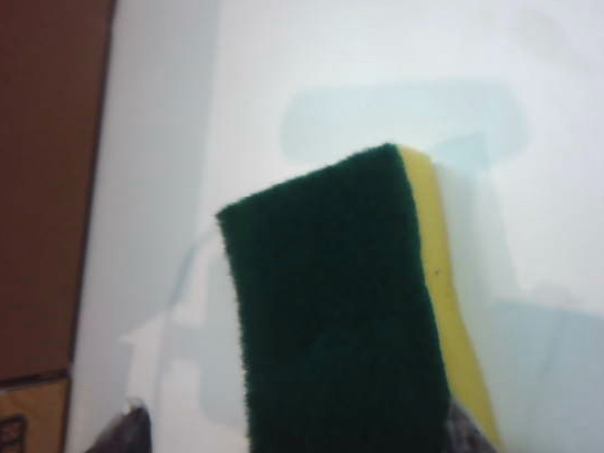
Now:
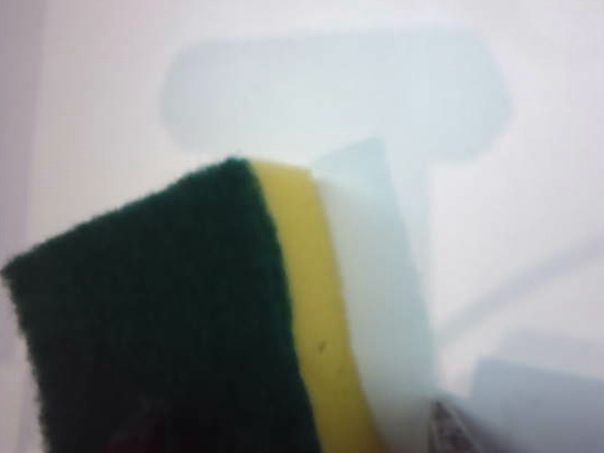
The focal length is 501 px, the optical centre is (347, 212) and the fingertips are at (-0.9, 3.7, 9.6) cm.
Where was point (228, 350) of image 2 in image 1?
[377, 264]
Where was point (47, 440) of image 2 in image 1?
[243, 326]
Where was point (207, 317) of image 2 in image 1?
[362, 244]
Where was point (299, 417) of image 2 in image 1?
[424, 310]
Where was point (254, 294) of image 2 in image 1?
[397, 229]
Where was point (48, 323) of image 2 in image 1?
[246, 250]
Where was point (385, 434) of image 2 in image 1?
[474, 345]
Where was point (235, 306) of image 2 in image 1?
[382, 237]
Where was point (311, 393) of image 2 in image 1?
[432, 298]
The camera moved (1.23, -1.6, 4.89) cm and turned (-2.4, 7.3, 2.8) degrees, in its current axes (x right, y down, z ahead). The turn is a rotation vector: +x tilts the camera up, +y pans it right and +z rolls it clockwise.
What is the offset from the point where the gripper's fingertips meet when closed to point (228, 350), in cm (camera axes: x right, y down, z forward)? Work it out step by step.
In image 1: (377, 264)
Lens distortion: small
Without the rotation = (377, 264) rotated by (2.4, -7.3, -2.8) degrees = (315, 243)
Shift in y = 243 - 350 = -107 px
Pixels from centre = 243 - 212 = 31 px
Depth = (focal length · move down - pixels from centre · move ahead) / shift = (501 · (-1.6) - 31 · 4.89) / (-107) = (-801.6 - 151.59) / (-107) = -953.19 / (-107) = 8.9 cm
Right of the camera = (x - centre x) · depth / focal length = (228 - 347) · 8.9 / 501 = -2.1 cm
Down from the camera = (y - centre y) · depth / focal length = (350 - 212) · 8.9 / 501 = 2.5 cm
Offset = (right, down, depth) - fingertips = (-2.1, 2.5, 8.9) - (-0.9, 3.7, 9.6) = (-1.2, -1.2, -0.7) cm
If I closed now, would that point be between the fingertips? maybe
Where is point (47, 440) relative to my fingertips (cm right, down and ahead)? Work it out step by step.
In image 1: (243, 326)
Lens distortion: small
Without the rotation = (243, 326) rotated by (2.4, -7.3, -2.8) degrees = (181, 314)
Shift in x = 181 - 47 = 134 px
Pixels from centre = 181 - 347 = -166 px
Depth = (focal length · move right - pixels from centre · move ahead) / shift = (501 · 1.23 - (-166) · 4.89) / 134 = (616.23 - (-811.74)) / 134 = 1427.97 / 134 = 10.7 cm
Right of the camera = (x - centre x) · depth / focal length = (47 - 347) · 10.7 / 501 = -6.4 cm
Down from the camera = (y - centre y) · depth / focal length = (440 - 212) · 10.7 / 501 = 4.9 cm
Offset = (right, down, depth) - fingertips = (-6.4, 4.9, 10.7) - (-0.9, 3.7, 9.6) = (-5.5, 1.2, 1.1) cm
If I closed now, would that point be between the fingertips? no
